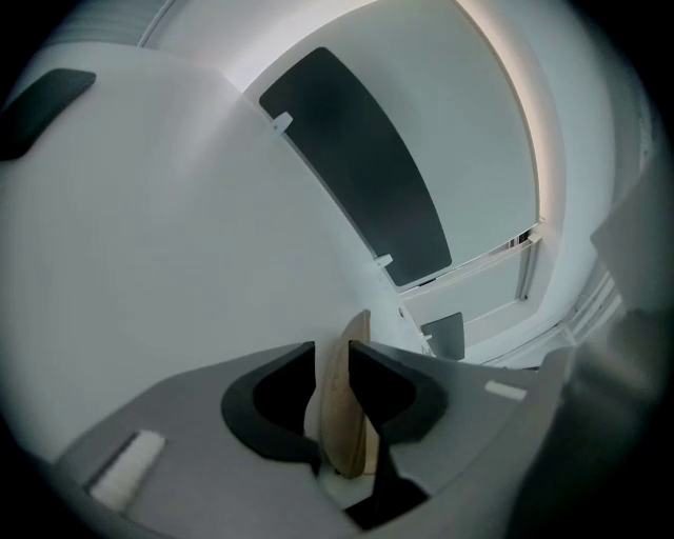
Let me know the depth of the spot at (x=217, y=140). Use cm. Answer: It's 15.1 cm away.
Is it the case that the spot at (x=199, y=194) is closer to the camera than the spot at (x=244, y=219)? (yes/no) Answer: Yes.
Would the spot at (x=211, y=276) be more than 20 cm from the camera in this shot? (yes/no) Answer: No.
The spot at (x=435, y=188) or the spot at (x=317, y=170): which one is farther away from the camera? Answer: My answer is the spot at (x=435, y=188).
Can you tell how far the spot at (x=213, y=358) is from the camera? Use cm. Answer: 7.8 cm from the camera.
How far is it from the spot at (x=211, y=276) over to the spot at (x=213, y=358)? Use cm. Answer: roughly 5.8 cm
